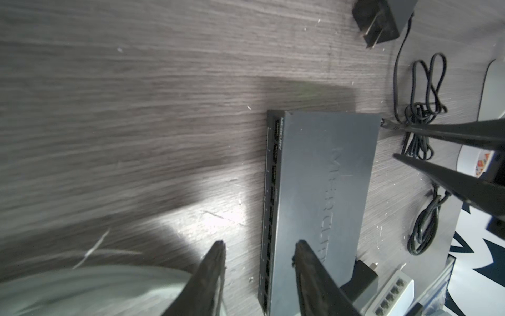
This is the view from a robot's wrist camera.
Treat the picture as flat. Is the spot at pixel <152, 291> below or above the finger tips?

Below.

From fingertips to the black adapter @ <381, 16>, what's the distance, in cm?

17.8 cm.

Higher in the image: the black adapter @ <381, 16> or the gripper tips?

The black adapter @ <381, 16>.

